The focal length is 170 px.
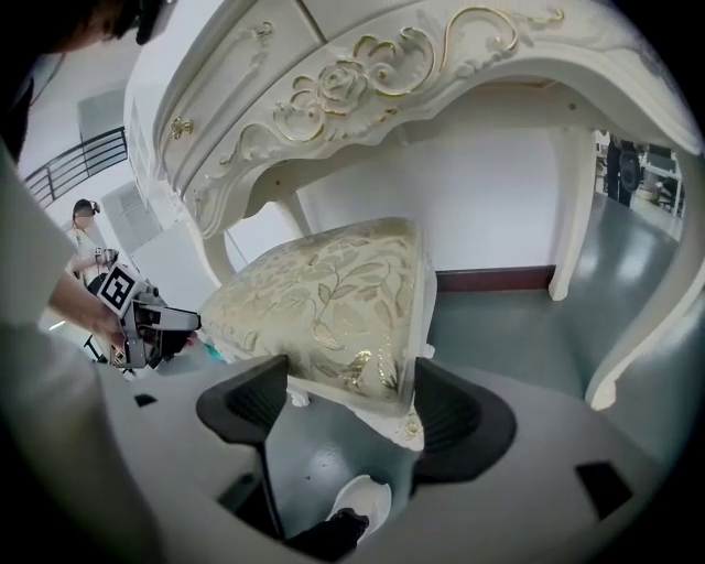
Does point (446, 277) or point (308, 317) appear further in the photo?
point (446, 277)

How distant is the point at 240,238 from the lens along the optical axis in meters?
0.984

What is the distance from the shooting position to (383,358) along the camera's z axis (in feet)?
0.241

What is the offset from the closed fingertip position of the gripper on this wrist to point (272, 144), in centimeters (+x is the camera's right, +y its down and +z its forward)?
(-6.5, -17.8, 1.4)

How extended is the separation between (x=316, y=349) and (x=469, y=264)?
636mm

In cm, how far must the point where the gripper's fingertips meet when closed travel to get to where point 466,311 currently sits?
61.3

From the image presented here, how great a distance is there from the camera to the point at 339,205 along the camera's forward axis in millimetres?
589

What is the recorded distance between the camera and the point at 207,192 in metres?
0.177

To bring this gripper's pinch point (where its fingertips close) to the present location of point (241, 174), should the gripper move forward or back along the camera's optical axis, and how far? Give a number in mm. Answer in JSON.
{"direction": "forward", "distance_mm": 49}

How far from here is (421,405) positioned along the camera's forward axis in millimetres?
70

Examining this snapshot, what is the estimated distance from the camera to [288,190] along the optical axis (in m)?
0.522

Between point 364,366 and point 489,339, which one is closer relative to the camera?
point 364,366

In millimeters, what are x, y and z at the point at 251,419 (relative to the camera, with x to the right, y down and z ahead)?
(-42, 58, 52)

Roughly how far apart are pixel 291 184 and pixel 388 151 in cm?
33.7

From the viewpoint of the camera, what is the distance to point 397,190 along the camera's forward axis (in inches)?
18.84

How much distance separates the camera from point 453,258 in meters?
0.540

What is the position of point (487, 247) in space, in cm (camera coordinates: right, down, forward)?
(45.8, -11.1, 46.1)

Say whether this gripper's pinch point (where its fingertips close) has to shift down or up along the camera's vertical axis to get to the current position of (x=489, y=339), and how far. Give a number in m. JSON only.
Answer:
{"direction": "down", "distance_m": 0.139}

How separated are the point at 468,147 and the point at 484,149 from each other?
0.144 feet

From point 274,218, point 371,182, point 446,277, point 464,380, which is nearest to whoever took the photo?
point 464,380

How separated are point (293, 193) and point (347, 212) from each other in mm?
211

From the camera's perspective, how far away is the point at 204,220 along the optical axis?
0.215 metres

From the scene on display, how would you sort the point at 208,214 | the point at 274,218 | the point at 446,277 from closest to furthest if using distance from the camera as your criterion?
1. the point at 208,214
2. the point at 446,277
3. the point at 274,218

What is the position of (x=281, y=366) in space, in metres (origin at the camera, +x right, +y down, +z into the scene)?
(-0.036, 0.045, 0.078)

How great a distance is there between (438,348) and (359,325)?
0.532 metres

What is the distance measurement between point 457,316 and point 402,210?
0.423 meters
